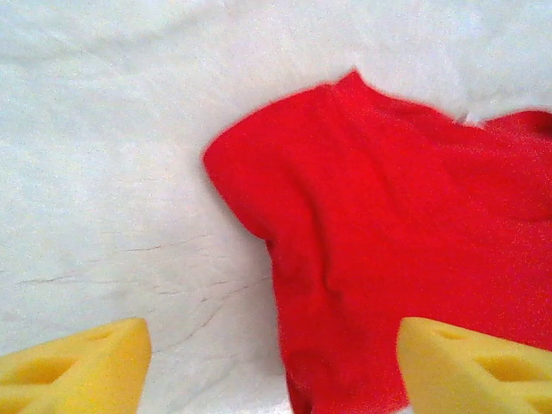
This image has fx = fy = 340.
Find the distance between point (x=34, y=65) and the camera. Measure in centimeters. 16.1 cm.
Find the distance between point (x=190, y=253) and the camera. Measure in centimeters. 17.2 cm.
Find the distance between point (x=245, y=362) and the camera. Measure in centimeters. 17.5 cm.
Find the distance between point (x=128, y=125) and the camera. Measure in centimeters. 17.0 cm.
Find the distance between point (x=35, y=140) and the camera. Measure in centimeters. 15.8 cm.
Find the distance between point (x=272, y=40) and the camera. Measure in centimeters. 19.6 cm.
